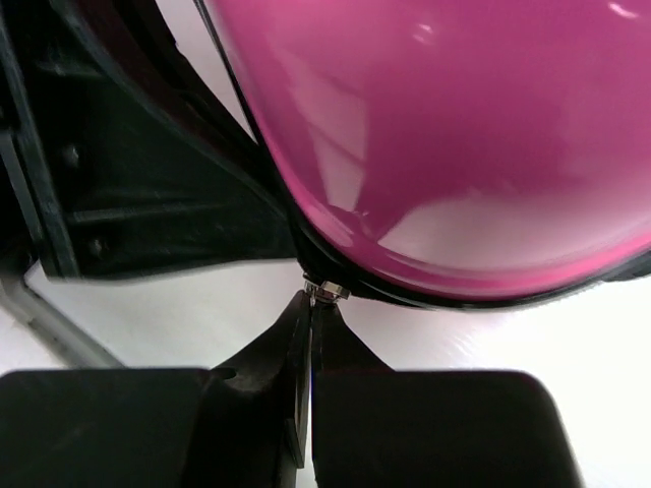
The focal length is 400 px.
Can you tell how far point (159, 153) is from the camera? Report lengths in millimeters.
113 millimeters
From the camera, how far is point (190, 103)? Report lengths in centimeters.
10.9 centimeters
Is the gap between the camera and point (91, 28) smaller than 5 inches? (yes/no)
yes
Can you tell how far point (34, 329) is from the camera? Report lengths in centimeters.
27.5 centimeters
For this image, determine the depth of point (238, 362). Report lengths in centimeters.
8.3 centimeters
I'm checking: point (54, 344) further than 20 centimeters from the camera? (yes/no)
yes
